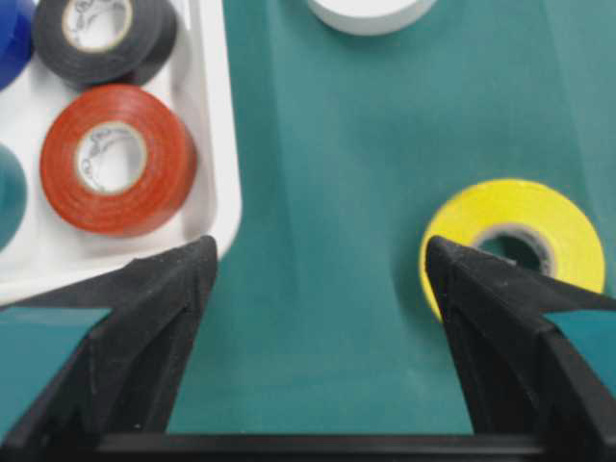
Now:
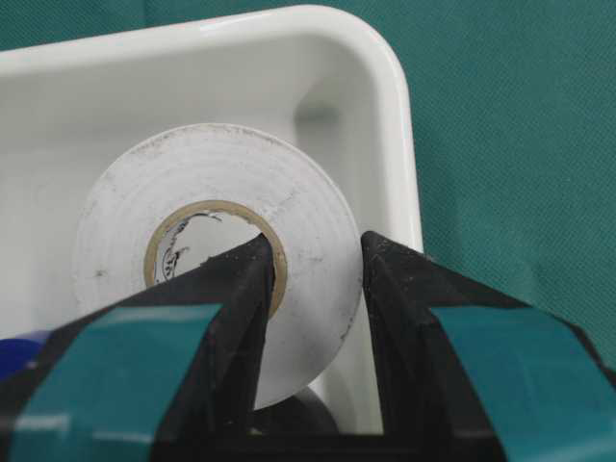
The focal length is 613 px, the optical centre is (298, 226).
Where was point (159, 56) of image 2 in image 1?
out of view
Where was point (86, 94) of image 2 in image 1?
out of view
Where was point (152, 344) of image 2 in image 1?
on the gripper
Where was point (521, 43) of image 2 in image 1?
out of view
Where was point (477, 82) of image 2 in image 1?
out of view
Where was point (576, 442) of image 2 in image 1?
on the gripper
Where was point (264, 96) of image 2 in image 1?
out of view
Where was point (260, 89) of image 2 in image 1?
out of view
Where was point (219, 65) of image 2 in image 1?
out of view
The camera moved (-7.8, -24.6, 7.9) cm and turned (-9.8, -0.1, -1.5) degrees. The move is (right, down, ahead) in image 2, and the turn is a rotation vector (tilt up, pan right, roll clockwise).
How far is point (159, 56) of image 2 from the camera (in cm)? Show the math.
In image 1: out of view, so can't triangulate
Depth by eye ≈ 19.3 cm
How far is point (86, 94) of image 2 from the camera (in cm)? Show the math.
In image 1: out of view, so can't triangulate
Depth by eye ≈ 21.3 cm
